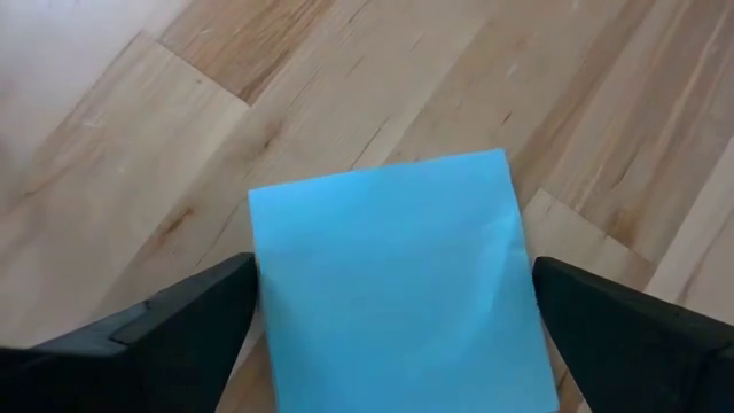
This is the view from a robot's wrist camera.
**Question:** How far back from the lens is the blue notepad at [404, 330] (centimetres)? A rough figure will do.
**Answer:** 9

